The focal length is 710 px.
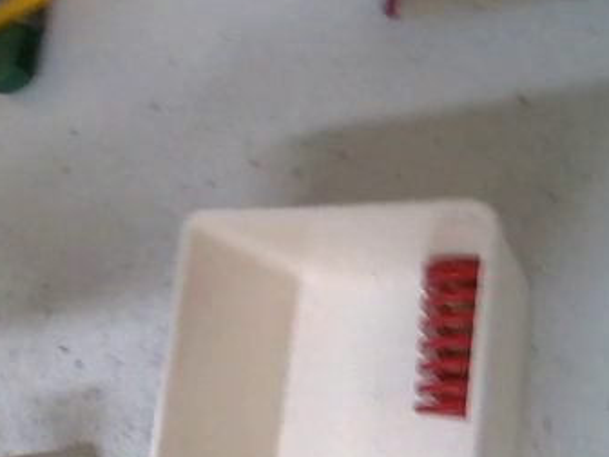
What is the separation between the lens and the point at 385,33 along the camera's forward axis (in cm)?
31.4

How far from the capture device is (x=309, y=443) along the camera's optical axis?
0.28 m

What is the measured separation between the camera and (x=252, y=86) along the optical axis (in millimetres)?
343

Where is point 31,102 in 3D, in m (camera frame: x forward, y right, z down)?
(0.429, -0.171, -0.080)

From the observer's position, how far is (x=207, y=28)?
36.7 centimetres

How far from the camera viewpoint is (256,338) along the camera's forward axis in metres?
0.28

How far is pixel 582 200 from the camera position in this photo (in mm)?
257

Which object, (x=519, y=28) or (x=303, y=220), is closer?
(x=303, y=220)

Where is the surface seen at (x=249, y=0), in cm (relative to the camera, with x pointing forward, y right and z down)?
(35.7, -2.8, -11.3)

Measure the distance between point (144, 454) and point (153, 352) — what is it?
4.8 cm

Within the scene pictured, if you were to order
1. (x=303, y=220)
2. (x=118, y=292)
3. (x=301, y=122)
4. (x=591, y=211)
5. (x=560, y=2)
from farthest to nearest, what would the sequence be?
(x=118, y=292) > (x=301, y=122) > (x=560, y=2) > (x=591, y=211) > (x=303, y=220)

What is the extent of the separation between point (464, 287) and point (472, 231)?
33 millimetres

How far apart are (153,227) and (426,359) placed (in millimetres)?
164

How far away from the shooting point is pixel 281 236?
0.815ft

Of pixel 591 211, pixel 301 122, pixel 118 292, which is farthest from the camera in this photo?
pixel 118 292

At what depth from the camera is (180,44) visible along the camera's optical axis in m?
0.38

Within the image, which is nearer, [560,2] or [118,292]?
[560,2]

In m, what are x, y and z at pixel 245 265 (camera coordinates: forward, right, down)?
(0.272, -0.023, 0.014)

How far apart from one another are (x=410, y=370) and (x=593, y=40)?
135mm

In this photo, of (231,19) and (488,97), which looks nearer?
(488,97)

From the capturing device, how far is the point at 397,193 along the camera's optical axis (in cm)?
29.1

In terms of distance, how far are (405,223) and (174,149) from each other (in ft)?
0.58

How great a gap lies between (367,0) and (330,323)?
0.14 meters
